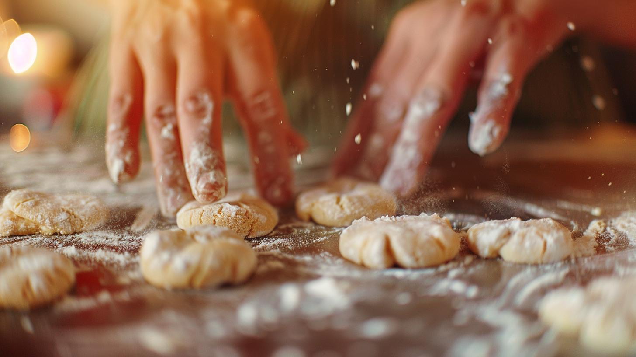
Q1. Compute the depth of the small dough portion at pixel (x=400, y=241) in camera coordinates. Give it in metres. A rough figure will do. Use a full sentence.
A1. By my estimate, the small dough portion at pixel (x=400, y=241) is 0.26 m from the camera.

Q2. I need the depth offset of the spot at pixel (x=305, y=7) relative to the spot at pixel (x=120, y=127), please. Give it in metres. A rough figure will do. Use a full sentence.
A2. Relative to the camera, the spot at pixel (x=305, y=7) is deeper than the spot at pixel (x=120, y=127) by 0.06 m.

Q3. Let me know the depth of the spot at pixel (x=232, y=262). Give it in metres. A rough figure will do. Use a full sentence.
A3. The spot at pixel (x=232, y=262) lies at roughly 0.25 m from the camera.

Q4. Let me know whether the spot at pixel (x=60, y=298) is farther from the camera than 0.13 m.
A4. yes

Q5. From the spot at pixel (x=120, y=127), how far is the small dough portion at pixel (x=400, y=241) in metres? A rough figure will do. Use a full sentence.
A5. The spot at pixel (x=120, y=127) and the small dough portion at pixel (x=400, y=241) are 0.16 m apart.

